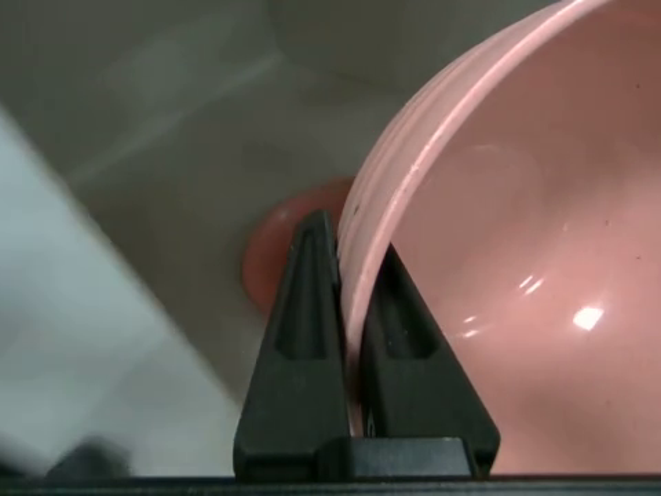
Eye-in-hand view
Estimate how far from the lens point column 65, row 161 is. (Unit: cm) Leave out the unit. 52.9
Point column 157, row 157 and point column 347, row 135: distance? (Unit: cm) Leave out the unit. 23.6
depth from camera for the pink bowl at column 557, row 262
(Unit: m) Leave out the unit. 0.166
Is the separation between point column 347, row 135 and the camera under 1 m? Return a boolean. true
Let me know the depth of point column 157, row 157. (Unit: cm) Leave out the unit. 55.3
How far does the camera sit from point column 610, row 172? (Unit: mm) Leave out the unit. 154
